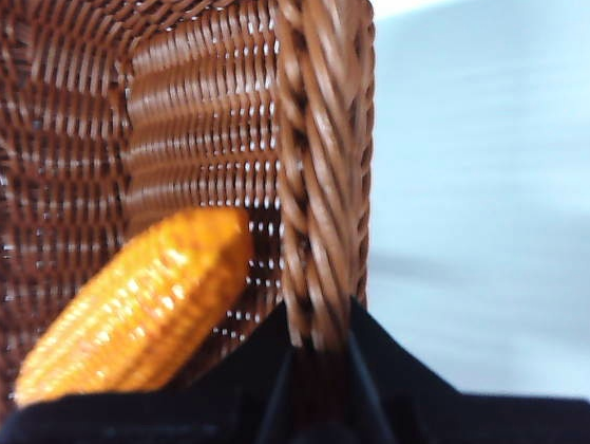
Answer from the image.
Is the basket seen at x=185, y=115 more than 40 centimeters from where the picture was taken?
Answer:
no
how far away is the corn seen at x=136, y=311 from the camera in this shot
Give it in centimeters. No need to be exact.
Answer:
Close to 17 centimeters.
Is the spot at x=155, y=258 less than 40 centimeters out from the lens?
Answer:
yes
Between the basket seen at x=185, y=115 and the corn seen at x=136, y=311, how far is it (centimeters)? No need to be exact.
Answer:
My estimate is 10 centimeters.
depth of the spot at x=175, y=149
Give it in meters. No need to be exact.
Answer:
I'd estimate 0.23 meters.
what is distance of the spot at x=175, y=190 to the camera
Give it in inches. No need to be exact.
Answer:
About 9 inches.
